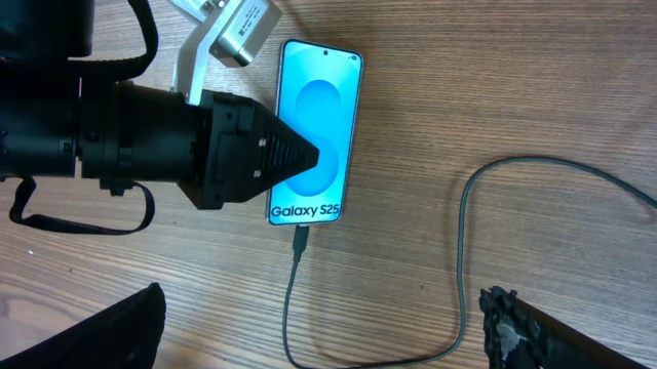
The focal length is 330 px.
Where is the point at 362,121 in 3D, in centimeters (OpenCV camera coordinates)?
(3.3, -5.4, 28.6)

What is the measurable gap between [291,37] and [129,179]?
179 mm

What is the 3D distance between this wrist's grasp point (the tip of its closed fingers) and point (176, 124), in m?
0.143

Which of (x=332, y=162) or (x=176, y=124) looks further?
(x=332, y=162)

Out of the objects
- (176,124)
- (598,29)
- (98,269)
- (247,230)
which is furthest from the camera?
(98,269)

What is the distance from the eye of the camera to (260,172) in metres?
0.226

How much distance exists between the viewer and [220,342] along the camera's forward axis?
0.383 metres

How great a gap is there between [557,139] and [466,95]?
0.075 m

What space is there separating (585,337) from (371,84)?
241 millimetres

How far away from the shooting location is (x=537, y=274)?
27.4 centimetres

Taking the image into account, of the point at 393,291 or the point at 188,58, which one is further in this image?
the point at 393,291

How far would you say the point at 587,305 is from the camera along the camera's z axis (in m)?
0.268

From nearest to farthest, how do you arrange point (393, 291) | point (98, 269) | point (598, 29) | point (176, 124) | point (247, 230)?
1. point (176, 124)
2. point (598, 29)
3. point (393, 291)
4. point (247, 230)
5. point (98, 269)

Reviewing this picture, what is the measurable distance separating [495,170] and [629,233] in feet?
0.351

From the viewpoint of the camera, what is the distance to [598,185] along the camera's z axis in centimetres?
24.9

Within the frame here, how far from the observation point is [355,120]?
0.284 meters

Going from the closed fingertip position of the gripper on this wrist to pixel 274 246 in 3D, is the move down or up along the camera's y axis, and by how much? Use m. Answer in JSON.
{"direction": "down", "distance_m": 0.028}

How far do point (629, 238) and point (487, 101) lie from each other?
149mm

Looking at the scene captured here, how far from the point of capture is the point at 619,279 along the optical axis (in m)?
0.258

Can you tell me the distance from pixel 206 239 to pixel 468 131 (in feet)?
0.911

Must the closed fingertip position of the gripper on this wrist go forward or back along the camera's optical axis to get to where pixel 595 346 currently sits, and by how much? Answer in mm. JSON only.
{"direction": "back", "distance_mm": 32}

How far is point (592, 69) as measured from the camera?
9.25 inches

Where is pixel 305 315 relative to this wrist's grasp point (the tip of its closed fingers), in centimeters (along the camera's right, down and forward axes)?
(-2.0, 10.1, 24.9)

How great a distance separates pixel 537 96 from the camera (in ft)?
0.813

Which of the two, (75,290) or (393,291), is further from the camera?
(75,290)

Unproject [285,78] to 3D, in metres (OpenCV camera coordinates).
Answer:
(-0.029, -0.079, 0.250)

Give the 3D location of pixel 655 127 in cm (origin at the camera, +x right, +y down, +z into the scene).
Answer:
(23.2, -4.0, 23.2)
